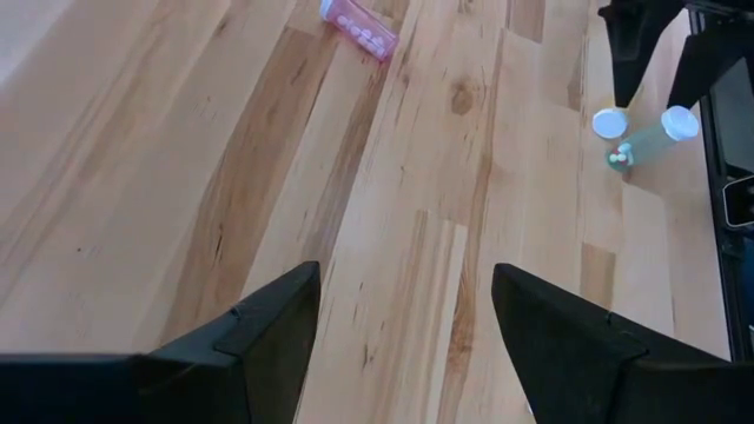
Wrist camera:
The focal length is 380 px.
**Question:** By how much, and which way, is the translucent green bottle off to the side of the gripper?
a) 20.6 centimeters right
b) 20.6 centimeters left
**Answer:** a)

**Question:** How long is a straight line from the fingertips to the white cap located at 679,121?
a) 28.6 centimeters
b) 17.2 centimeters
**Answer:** a)

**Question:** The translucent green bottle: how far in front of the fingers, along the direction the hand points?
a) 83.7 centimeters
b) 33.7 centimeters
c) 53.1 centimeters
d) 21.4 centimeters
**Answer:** d)

